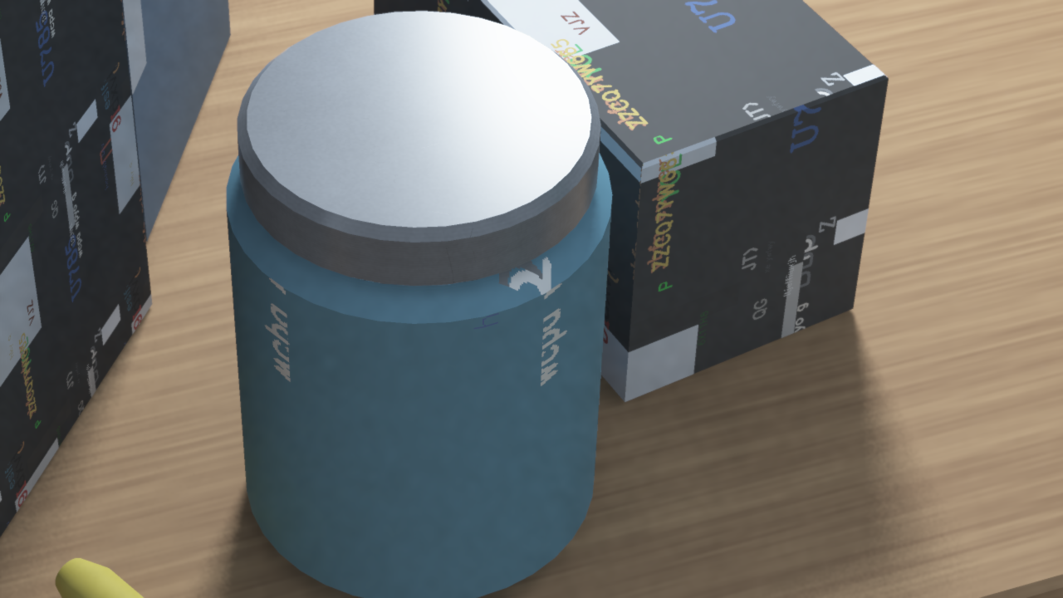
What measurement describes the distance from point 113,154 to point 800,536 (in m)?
0.176

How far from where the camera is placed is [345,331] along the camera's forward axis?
1.614 feet

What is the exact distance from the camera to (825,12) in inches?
28.08

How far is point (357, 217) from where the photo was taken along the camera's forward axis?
0.479m

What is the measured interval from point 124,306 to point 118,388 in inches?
0.77

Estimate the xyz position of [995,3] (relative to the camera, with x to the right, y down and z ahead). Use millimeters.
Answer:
(131, -83, 719)

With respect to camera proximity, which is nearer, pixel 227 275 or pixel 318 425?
pixel 318 425

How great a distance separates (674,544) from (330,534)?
0.081 m

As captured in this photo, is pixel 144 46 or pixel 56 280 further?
pixel 144 46

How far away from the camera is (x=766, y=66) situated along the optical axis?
1.888ft

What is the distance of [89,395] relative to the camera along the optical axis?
592 millimetres

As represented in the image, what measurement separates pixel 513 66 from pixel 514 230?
0.152 ft

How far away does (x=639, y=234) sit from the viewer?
1.844 ft

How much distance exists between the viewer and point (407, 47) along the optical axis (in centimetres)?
51.8

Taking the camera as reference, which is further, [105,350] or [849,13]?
[849,13]

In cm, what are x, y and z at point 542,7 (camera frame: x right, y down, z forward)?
(0.3, -6.7, 58.9)

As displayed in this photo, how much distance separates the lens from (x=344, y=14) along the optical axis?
0.707 m
